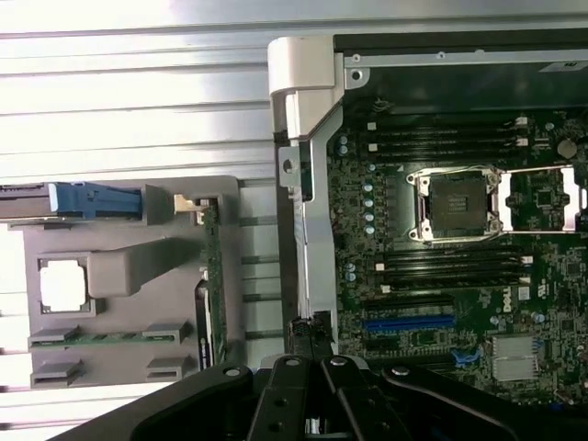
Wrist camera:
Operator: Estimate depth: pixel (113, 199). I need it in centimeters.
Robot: The depth is 27.7 centimeters.
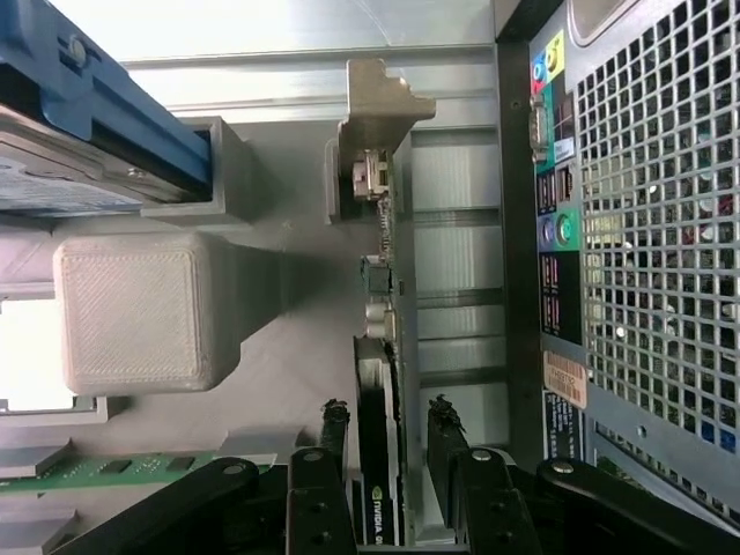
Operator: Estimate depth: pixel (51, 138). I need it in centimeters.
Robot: The depth is 9.5 centimeters.
